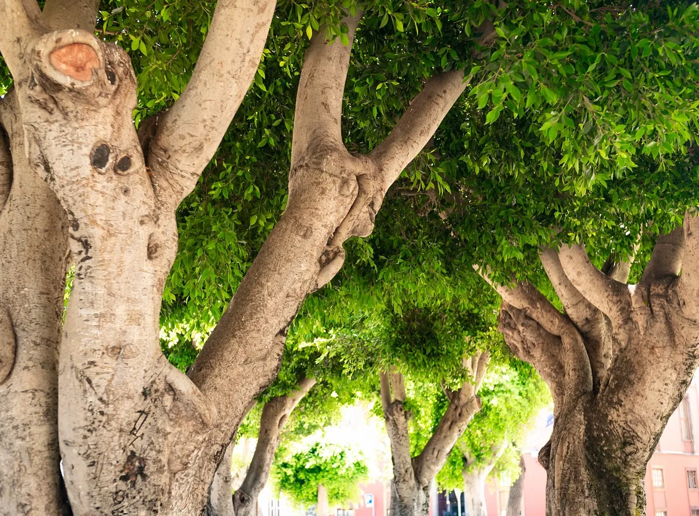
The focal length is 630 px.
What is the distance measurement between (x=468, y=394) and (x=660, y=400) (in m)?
8.03

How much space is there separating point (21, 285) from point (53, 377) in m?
0.55

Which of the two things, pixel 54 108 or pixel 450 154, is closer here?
pixel 54 108

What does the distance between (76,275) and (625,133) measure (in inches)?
155

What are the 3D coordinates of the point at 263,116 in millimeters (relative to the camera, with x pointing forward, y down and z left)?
(6230, -1389, 840)

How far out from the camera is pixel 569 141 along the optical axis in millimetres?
4844

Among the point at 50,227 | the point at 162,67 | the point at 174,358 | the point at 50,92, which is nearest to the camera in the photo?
the point at 50,92

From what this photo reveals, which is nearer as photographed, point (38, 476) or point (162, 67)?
point (38, 476)

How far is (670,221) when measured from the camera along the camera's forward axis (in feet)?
22.7

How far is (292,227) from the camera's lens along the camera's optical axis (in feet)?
12.9

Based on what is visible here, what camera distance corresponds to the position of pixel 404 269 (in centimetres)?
762

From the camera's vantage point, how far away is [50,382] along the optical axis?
3.35 metres

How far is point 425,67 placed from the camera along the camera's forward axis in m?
5.41

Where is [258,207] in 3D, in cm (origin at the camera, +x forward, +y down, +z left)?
(678, -53, 97)

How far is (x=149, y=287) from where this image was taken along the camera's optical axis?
323 centimetres

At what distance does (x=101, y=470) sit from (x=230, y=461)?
1233 cm

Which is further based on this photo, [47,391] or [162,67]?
[162,67]

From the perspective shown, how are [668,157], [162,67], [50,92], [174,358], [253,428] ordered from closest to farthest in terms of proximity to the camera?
[50,92] < [162,67] < [668,157] < [174,358] < [253,428]

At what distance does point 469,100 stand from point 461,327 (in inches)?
252

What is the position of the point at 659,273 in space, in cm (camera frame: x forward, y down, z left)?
(753, 18, -368)

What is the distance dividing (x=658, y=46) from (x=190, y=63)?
12.1 ft

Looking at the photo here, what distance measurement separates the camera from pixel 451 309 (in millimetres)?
12812

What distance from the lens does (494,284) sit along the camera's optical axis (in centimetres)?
856
